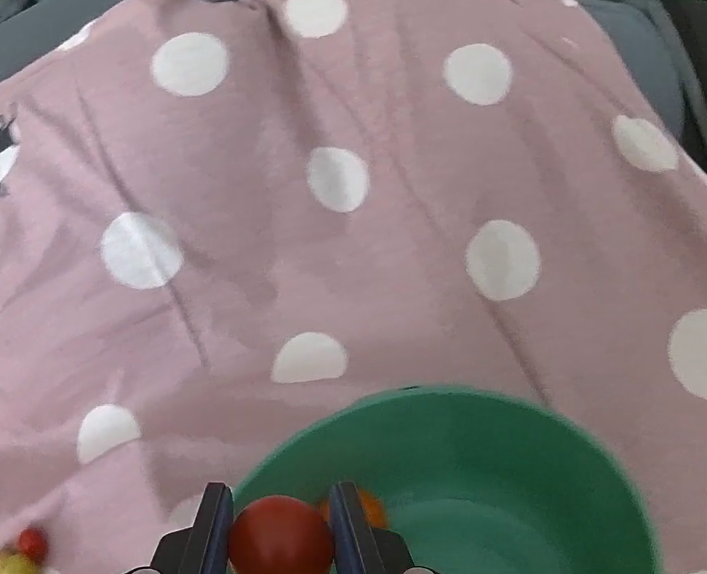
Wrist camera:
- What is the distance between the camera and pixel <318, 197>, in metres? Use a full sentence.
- From where the picture was taken, pixel <318, 197> is about 0.419 m away.
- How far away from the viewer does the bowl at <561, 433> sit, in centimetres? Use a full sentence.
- From the lens, the bowl at <561, 433> is about 19.1 cm away.
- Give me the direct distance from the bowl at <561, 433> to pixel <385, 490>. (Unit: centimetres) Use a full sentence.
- In the real scene, the bowl at <561, 433> and pixel <385, 490> are separated by 11.1 cm, point to point.
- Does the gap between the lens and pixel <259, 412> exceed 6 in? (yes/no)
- Yes
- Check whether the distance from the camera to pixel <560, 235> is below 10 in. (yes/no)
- No
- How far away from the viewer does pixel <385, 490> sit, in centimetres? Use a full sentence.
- In this image, the depth of pixel <385, 490> is roughly 24.4 cm.
